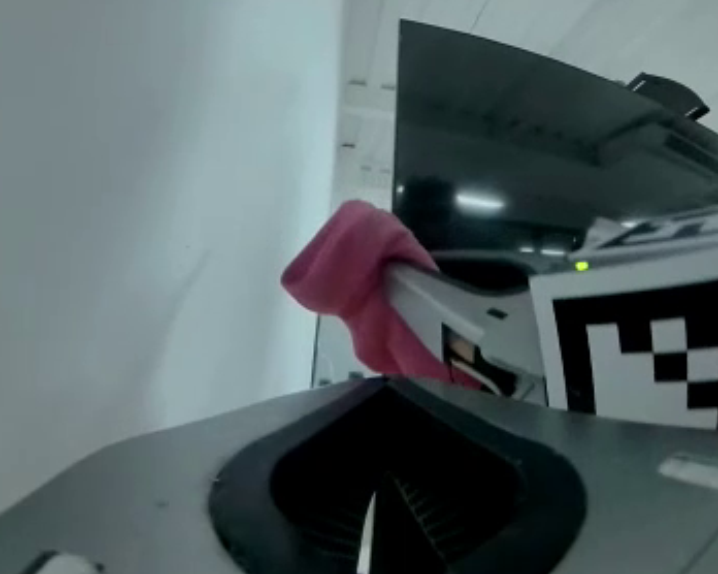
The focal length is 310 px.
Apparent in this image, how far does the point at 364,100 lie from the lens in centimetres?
201.6

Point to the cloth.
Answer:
(355, 281)

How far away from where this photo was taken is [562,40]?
1.218 meters

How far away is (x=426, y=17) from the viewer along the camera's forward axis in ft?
4.102

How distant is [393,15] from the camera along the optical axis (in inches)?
49.63

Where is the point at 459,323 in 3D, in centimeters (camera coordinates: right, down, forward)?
(4.3, 1.7, 13.5)

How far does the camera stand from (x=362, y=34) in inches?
55.97

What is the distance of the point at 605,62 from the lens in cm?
128.9

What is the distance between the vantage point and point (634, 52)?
113.6 centimetres

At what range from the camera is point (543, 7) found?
1.033 metres
